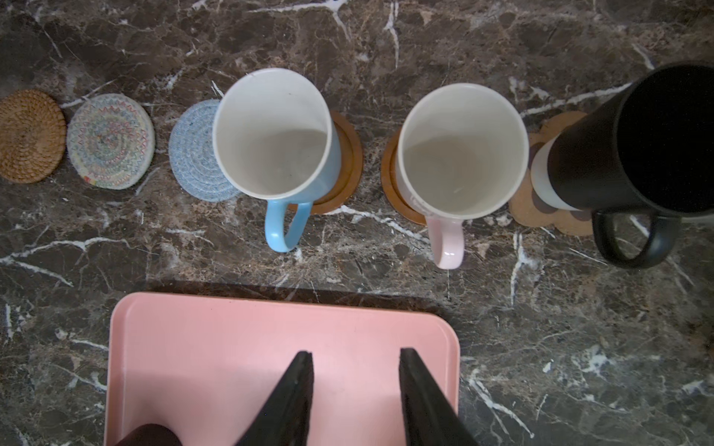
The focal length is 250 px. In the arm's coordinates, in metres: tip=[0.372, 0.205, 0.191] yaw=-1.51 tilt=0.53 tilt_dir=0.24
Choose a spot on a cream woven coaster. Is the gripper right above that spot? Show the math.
Cream woven coaster: pixel (110, 140)
Spot straight below the gripper: (371, 279)
Error right in the image ≈ -0.303 m
Error up in the image ≈ 0.150 m
Image right, in the arm's axes = (cos(yaw), sin(yaw)) = (cos(-1.51), sin(-1.51)) = (0.061, -0.998)
Image up, in the arm's axes = (-sin(yaw), cos(yaw)) = (0.998, 0.061)
Move = error right × image right + error up × image up = -0.303 × (0.061, -0.998) + 0.150 × (0.998, 0.061) = (0.131, 0.312) m
Goal = tip + move = (0.372, 0.205) + (0.131, 0.312) = (0.503, 0.517) m
Length of the move = √(0.131² + 0.312²) = 0.338 m
Lined up (within 0.02 m)? 0.338 ≥ 0.02, so no
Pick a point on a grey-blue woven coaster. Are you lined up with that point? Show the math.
Grey-blue woven coaster: pixel (193, 154)
Spot straight below the gripper: (371, 279)
Error right in the image ≈ -0.200 m
Error up in the image ≈ 0.131 m
Image right, in the arm's axes = (cos(yaw), sin(yaw)) = (cos(-1.51), sin(-1.51)) = (0.061, -0.998)
Image up, in the arm's axes = (-sin(yaw), cos(yaw)) = (0.998, 0.061)
Move = error right × image right + error up × image up = -0.200 × (0.061, -0.998) + 0.131 × (0.998, 0.061) = (0.119, 0.208) m
Goal = tip + move = (0.372, 0.205) + (0.119, 0.208) = (0.491, 0.413) m
Length of the move = √(0.119² + 0.208²) = 0.240 m
Lined up (within 0.02 m)? 0.240 ≥ 0.02, so no
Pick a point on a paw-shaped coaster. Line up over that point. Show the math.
Paw-shaped coaster: pixel (556, 220)
Spot straight below the gripper: (371, 279)
Error right in the image ≈ 0.188 m
Error up in the image ≈ 0.059 m
Image right, in the arm's axes = (cos(yaw), sin(yaw)) = (cos(-1.51), sin(-1.51)) = (0.061, -0.998)
Image up, in the arm's axes = (-sin(yaw), cos(yaw)) = (0.998, 0.061)
Move = error right × image right + error up × image up = 0.188 × (0.061, -0.998) + 0.059 × (0.998, 0.061) = (0.070, -0.184) m
Goal = tip + move = (0.372, 0.205) + (0.070, -0.184) = (0.442, 0.021) m
Length of the move = √(0.070² + (-0.184)²) = 0.197 m
Lined up already (within 0.02 m)? 0.197 ≥ 0.02, so no
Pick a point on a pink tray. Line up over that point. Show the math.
Pink tray: pixel (185, 348)
Spot straight below the gripper: (371, 279)
Error right in the image ≈ -0.213 m
Error up in the image ≈ -0.074 m
Image right, in the arm's axes = (cos(yaw), sin(yaw)) = (cos(-1.51), sin(-1.51)) = (0.061, -0.998)
Image up, in the arm's axes = (-sin(yaw), cos(yaw)) = (0.998, 0.061)
Move = error right × image right + error up × image up = -0.213 × (0.061, -0.998) + (-0.074) × (0.998, 0.061) = (-0.087, 0.208) m
Goal = tip + move = (0.372, 0.205) + (-0.087, 0.208) = (0.285, 0.413) m
Length of the move = √((-0.087)² + 0.208²) = 0.225 m
Lined up already (within 0.02 m)? 0.225 ≥ 0.02, so no
